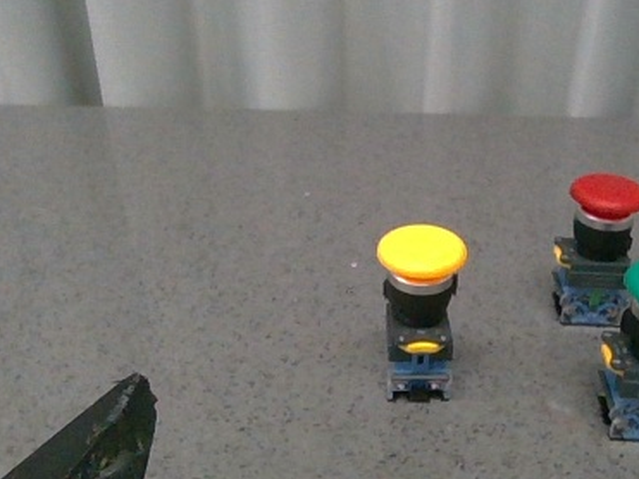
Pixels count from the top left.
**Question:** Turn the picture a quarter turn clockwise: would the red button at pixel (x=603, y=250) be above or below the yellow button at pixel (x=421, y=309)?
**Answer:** Below.

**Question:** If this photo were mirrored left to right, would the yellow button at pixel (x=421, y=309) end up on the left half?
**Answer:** Yes.

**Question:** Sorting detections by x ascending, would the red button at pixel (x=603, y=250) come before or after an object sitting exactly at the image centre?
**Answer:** After.

